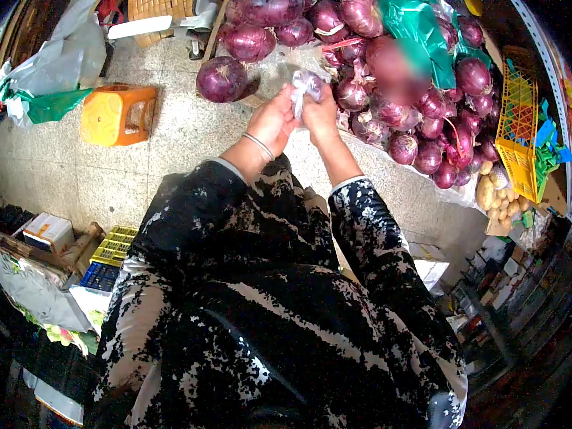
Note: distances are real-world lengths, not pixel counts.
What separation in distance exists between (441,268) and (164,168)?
7.180 ft

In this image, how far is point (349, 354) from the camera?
0.14 m

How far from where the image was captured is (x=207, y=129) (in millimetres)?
1019

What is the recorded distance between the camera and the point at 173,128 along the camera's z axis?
3.221 feet

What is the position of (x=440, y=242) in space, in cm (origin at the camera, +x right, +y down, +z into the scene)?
(154.9, 25.5, 179.1)

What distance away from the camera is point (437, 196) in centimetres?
77.7

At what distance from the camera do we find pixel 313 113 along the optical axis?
12.86 inches

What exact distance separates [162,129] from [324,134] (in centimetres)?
101.6

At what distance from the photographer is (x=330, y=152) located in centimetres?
33.4

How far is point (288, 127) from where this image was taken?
13.66 inches

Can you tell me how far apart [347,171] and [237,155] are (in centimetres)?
17.1

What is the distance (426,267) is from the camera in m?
1.47

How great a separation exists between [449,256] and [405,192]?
4.026 feet

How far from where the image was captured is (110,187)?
3.487 feet

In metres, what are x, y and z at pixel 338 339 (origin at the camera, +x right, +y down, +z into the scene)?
(0.044, 0.100, 0.155)

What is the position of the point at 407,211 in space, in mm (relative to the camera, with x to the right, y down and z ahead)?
(949, -35, 1524)
